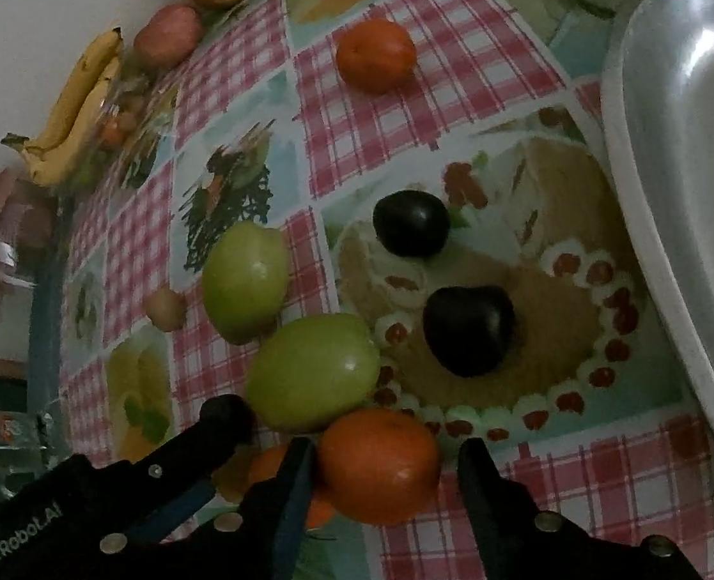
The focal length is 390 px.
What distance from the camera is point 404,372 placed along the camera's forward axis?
13.8 centimetres

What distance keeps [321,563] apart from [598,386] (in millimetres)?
129

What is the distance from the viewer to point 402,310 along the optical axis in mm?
144

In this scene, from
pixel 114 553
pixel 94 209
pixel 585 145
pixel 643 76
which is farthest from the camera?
pixel 94 209

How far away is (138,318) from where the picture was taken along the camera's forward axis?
0.258 metres

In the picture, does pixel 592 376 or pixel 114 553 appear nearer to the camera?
pixel 114 553

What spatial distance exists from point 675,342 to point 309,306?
0.137 metres

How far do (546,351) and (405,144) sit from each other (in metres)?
0.101

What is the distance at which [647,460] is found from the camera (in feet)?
0.280

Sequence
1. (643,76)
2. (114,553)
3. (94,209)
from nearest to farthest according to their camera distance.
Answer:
(114,553) → (643,76) → (94,209)

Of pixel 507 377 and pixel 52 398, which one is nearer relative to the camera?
pixel 507 377

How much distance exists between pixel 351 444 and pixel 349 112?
15.3 cm

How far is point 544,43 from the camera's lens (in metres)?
0.133

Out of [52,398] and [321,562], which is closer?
[321,562]

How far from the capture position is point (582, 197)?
115 millimetres

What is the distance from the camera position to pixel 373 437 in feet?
0.343

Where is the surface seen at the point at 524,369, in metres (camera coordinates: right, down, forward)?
(0.053, 0.024, 0.115)

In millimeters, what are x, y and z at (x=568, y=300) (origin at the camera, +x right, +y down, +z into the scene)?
(67, 2, 112)

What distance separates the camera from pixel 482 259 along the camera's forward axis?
131 mm

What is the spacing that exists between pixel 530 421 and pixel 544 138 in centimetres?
10.1

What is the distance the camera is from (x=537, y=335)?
11.5 cm

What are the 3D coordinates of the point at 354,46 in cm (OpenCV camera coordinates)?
(-0.3, -10.9, 15.0)

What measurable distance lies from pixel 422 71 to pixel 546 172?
0.270 feet
